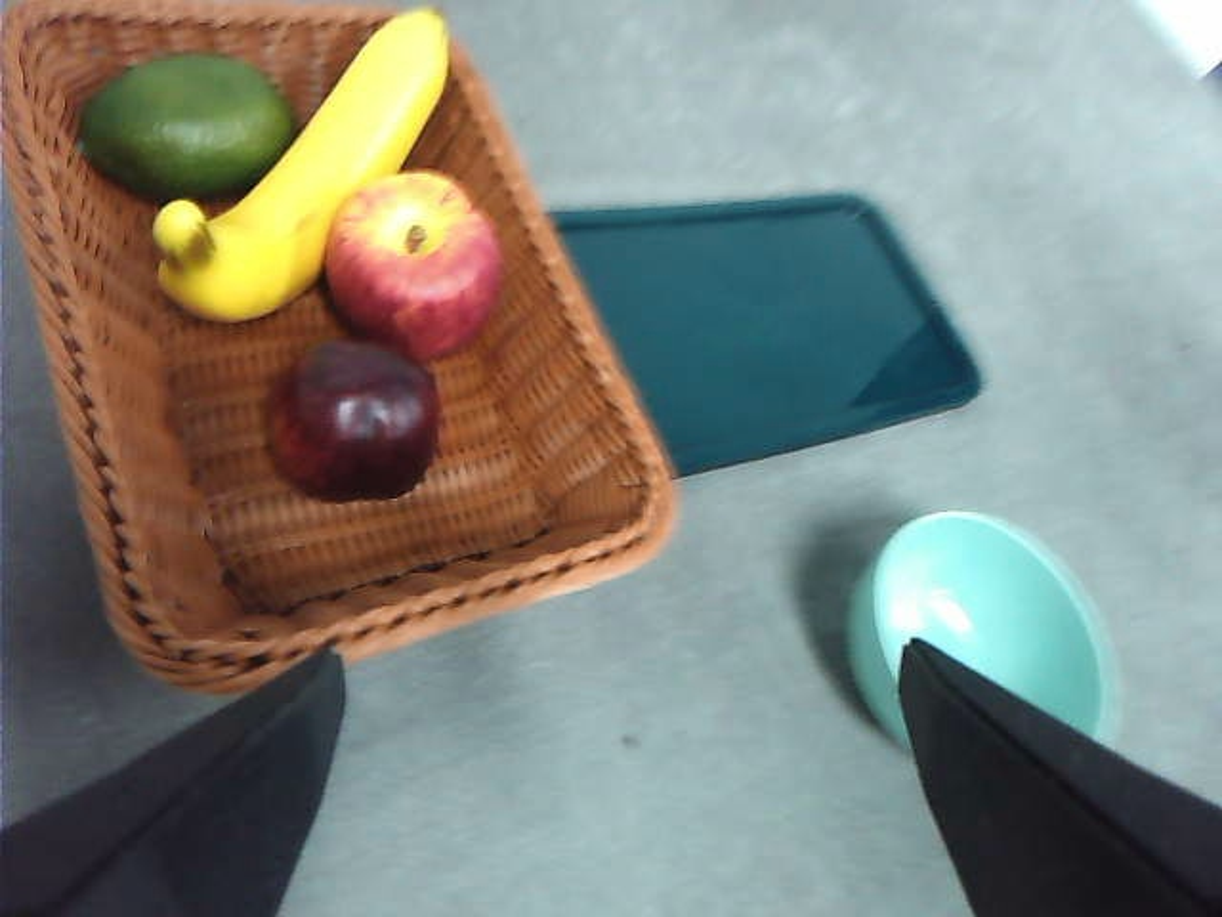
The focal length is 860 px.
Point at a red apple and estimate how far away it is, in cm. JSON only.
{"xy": [413, 253], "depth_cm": 33.7}
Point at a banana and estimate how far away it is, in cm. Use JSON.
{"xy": [235, 266], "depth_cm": 31.3}
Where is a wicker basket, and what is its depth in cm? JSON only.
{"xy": [231, 574], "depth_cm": 31.9}
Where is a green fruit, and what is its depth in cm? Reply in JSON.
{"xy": [188, 125], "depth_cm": 34.6}
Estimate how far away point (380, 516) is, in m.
0.35
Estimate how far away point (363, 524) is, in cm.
34.6
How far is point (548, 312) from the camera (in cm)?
37.3
